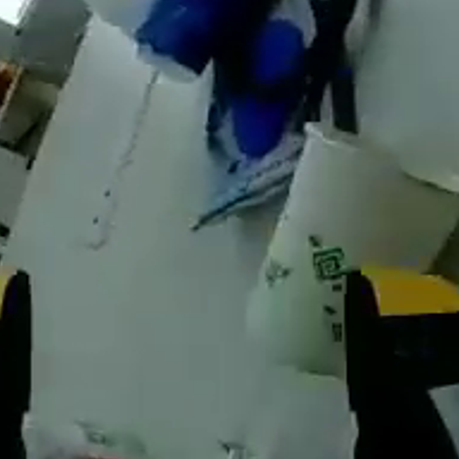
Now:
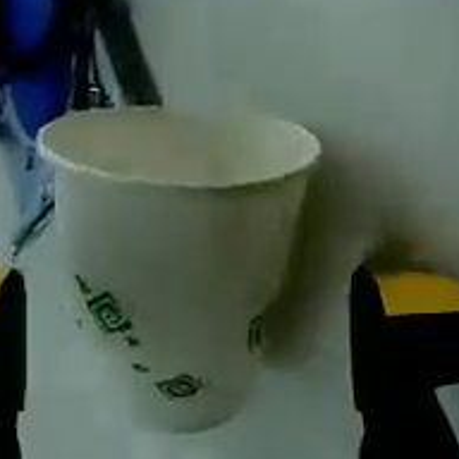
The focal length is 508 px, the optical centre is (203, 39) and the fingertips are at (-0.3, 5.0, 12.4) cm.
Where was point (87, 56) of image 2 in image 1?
[314, 100]
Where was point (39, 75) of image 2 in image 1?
[264, 108]
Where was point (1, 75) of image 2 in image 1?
[226, 101]
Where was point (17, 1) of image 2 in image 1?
[265, 47]
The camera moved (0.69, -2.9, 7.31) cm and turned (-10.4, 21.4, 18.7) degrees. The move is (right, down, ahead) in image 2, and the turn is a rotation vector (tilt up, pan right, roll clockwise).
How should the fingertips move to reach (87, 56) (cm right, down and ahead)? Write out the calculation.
Match in image 1: (314, 100)
Lens distortion: small
With the camera's turn undone = (314, 100) rotated by (10.4, -21.4, -18.7) degrees = (123, 0)
Disparity in y = 0 - 56 = -56 px
Pixels from centre = 0 - 39 = -39 px
Depth = (focal length · move down - pixels from centre · move ahead) / disparity = (508 · (-2.9) - (-39) · 7.31) / (-56) = (-1473.2 - (-285.09)) / (-56) = -1188.11 / (-56) = 21.2 cm
Right of the camera = (x - centre x) · depth / focal length = (87 - 203) · 21.2 / 508 = -4.8 cm
Down from the camera = (y - centre y) · depth / focal length = (56 - 39) · 21.2 / 508 = 0.7 cm
From the fingertips = (right, down, depth) - fingertips = (-4.8, 0.7, 21.2) - (-0.3, 5.0, 12.4) = (-4.5, -4.3, 8.8) cm
If I closed now, would that point be between the fingertips? no
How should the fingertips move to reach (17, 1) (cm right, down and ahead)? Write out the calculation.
Match in image 1: (265, 47)
Lens distortion: too large to triangulate
Depth by eye ≈ 27.4 cm
Right of the camera ≈ -10.5 cm
Down from the camera ≈ -2.2 cm
From the fingertips = (right, down, depth) - fingertips = (-10.5, -2.2, 27.4) - (-0.3, 5.0, 12.4) = (-10.2, -7.2, 15.0) cm
If I closed now, would that point be between the fingertips? no
